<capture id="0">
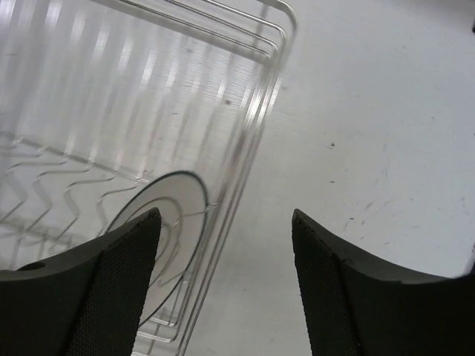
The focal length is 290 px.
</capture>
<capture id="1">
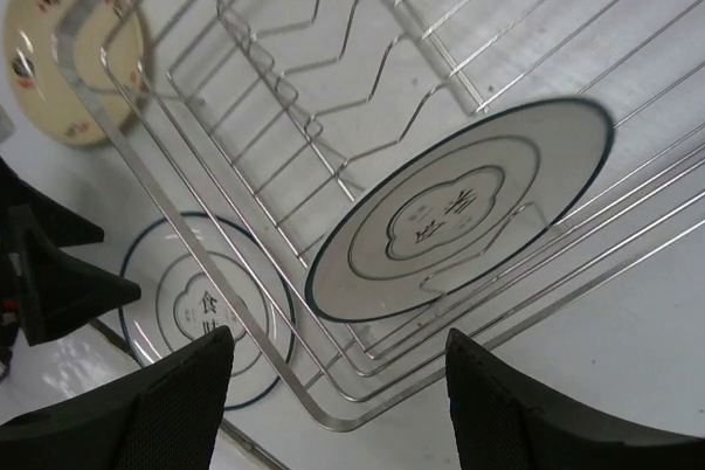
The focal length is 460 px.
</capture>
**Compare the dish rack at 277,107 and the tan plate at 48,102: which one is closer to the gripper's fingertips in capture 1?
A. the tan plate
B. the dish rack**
B

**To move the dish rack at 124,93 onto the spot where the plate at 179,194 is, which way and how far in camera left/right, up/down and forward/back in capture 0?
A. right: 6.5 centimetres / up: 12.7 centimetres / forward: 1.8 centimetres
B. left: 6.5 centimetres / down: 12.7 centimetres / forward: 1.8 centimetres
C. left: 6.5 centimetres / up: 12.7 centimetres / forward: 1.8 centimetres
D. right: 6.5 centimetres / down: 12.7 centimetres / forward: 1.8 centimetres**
D

